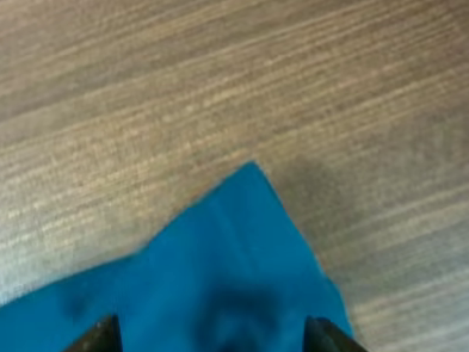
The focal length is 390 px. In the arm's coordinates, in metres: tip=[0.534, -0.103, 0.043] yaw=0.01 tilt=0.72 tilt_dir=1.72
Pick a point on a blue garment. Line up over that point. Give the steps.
Blue garment: pixel (214, 294)
Spot straight below the gripper: (236, 325)
Gap right in the image ≈ -0.008 m
Gap up in the image ≈ 0.011 m
Image right, in the arm's axes = (cos(yaw), sin(yaw)) = (cos(0.01), sin(0.01)) = (1.000, 0.010)
Image up, in the arm's axes = (-sin(yaw), cos(yaw)) = (-0.010, 1.000)
Move = gap right * image right + gap up * image up = -0.008 * (1.000, 0.010) + 0.011 * (-0.010, 1.000) = (-0.008, 0.011) m
Goal = tip + move = (0.534, -0.103) + (-0.008, 0.011) = (0.526, -0.092) m
Length of the move = sqrt((-0.008)^2 + 0.011^2) = 0.014 m
Already lined up (within 0.02 m)? 0.014 < 0.02, so yes
